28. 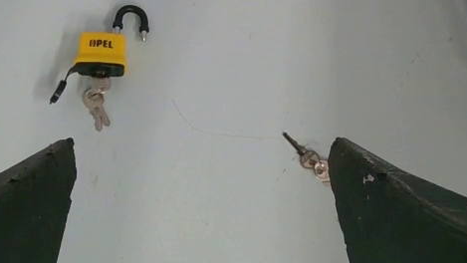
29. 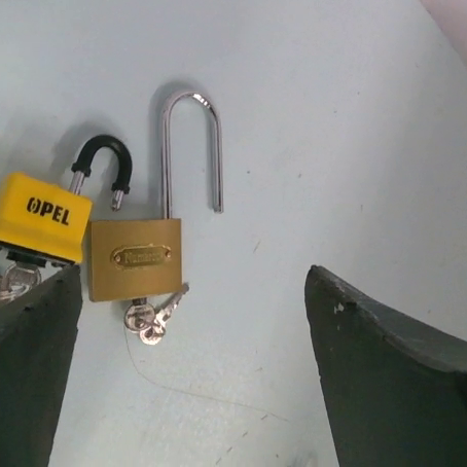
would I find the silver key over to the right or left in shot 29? left
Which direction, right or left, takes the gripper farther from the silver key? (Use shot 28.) right
